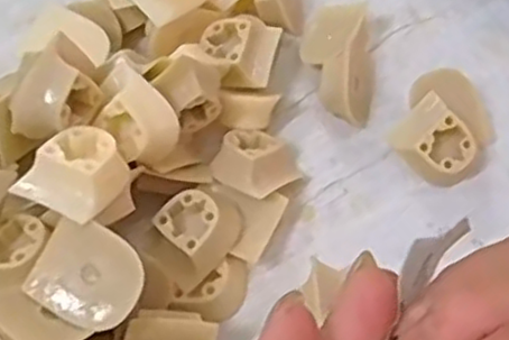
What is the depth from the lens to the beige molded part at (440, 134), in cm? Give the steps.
Edges: (467, 77), (419, 175)
Physical size parallel to the image plane ≈ 6.5 cm
Size in pixels = √((467 − 419)² + (175 − 77)²) = 109 px
Focal length ≈ 750 px
Distance from the camera = focal length × physical size ÷ size in pixels = 750 × 6.5 ÷ 109 = 44.7 cm
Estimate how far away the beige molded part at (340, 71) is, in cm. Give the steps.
Edges: (340, 4), (353, 125)
Physical size parallel to the image plane ≈ 7.5 cm
Size in pixels = √((353 − 340)² + (125 − 4)²) = 122 px
Distance from the camera = focal length × physical size ÷ size in pixels = 750 × 7.5 ÷ 122 = 46.1 cm
